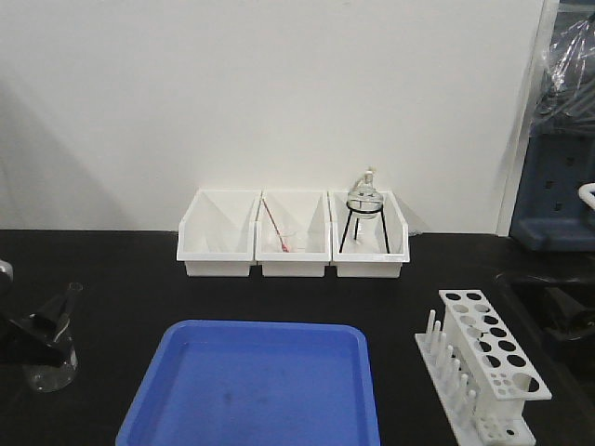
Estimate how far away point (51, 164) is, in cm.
109.3
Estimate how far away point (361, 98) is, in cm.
101.3
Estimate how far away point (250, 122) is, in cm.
103.9
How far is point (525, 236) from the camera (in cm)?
105.4
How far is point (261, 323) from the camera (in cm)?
77.6
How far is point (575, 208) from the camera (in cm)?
108.1
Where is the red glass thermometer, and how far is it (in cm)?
(284, 247), 103.9 cm
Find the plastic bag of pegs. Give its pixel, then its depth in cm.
(566, 107), 92.0 cm
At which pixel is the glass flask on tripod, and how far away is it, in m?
(365, 201), 1.005 m
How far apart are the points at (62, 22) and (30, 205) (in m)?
0.448
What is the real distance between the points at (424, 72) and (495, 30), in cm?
16.2
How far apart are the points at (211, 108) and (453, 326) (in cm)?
67.9
